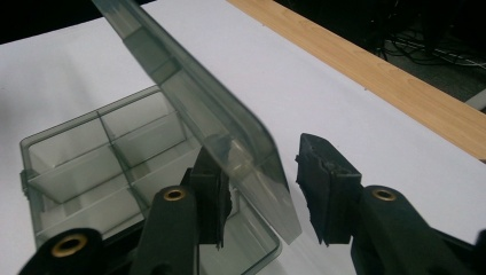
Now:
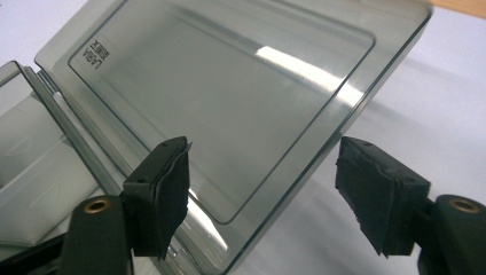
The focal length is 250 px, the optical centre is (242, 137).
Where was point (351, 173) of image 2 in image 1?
on the gripper
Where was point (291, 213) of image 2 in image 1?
hidden
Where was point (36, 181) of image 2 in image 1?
[177, 166]
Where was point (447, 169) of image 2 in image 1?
hidden
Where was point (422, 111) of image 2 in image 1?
[406, 185]
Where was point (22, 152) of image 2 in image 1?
[150, 144]
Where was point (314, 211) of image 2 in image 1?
hidden
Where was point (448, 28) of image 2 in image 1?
[428, 140]
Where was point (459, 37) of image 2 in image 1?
[433, 147]
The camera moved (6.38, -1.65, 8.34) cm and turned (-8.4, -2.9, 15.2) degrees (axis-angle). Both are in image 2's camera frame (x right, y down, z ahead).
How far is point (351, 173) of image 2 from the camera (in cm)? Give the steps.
Match in image 1: it moves with the camera, so can't triangulate
Estimated depth ≈ 8.9 cm
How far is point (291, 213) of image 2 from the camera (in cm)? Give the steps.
Match in image 1: hidden, so can't triangulate
Estimated depth ≈ 12.3 cm
